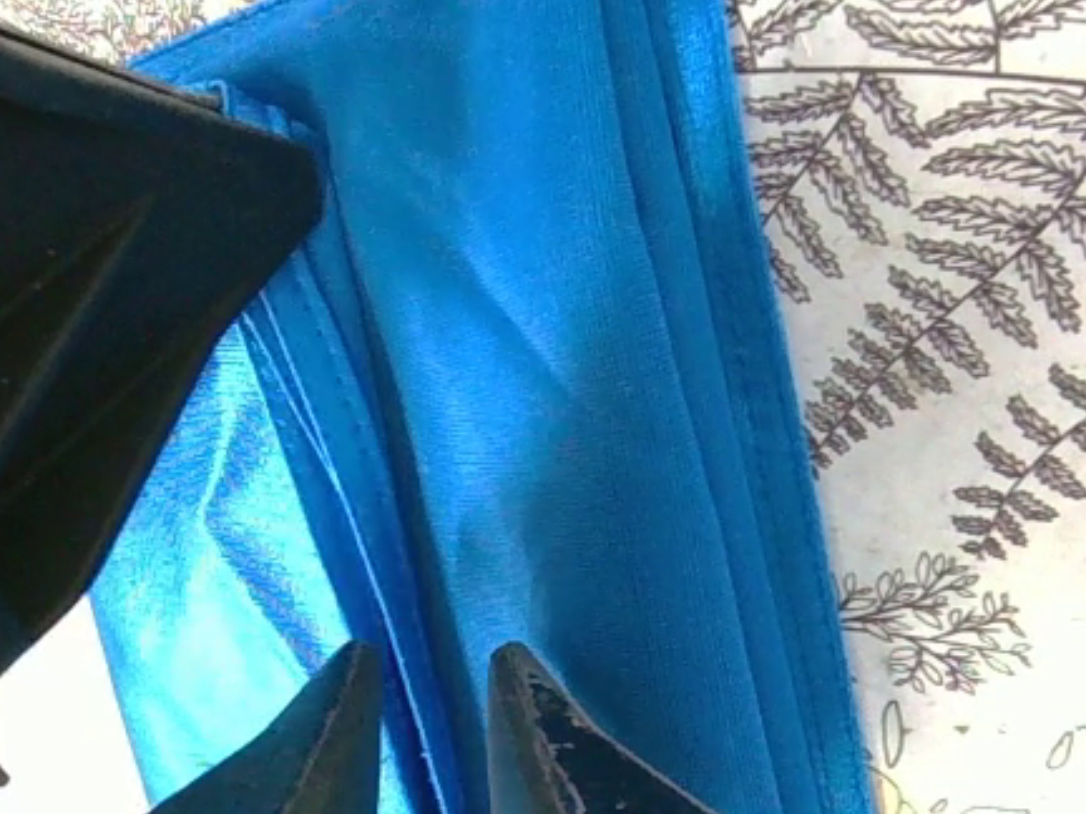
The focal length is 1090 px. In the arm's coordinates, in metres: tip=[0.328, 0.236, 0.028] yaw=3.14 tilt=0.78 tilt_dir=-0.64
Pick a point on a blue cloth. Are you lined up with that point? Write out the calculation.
Blue cloth: at (483, 461)
Where the gripper would land if it went straight down: (501, 617)
Offset right in the image ≈ -0.003 m
Offset up in the image ≈ 0.024 m
Image right, in the arm's axes = (cos(yaw), sin(yaw)) = (cos(3.14), sin(3.14)) = (-1.000, 0.002)
Image up, in the arm's axes = (-sin(yaw), cos(yaw)) = (-0.002, -1.000)
Move = offset right · image right + offset up · image up = -0.003 · (-1.000, 0.002) + 0.024 · (-0.002, -1.000) = (0.003, -0.024) m
Goal = tip + move = (0.328, 0.236) + (0.003, -0.024) = (0.331, 0.212) m
Length of the move = √(0.003² + (-0.024)²) = 0.024 m
Lined up (within 0.02 m)? 0.024 ≥ 0.02, so no
